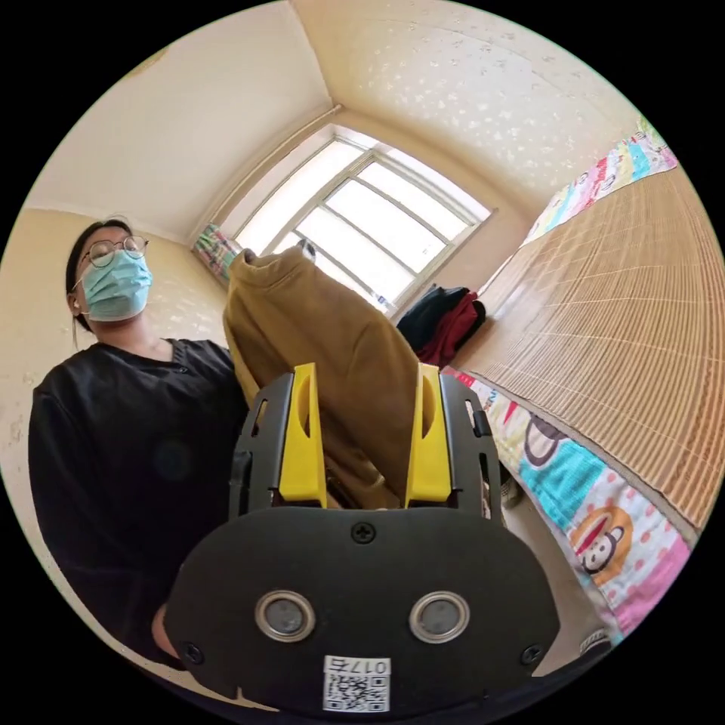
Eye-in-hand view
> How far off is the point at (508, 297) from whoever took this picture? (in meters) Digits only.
0.678
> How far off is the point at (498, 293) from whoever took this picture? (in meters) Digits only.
0.811
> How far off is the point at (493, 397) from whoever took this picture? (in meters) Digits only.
0.403
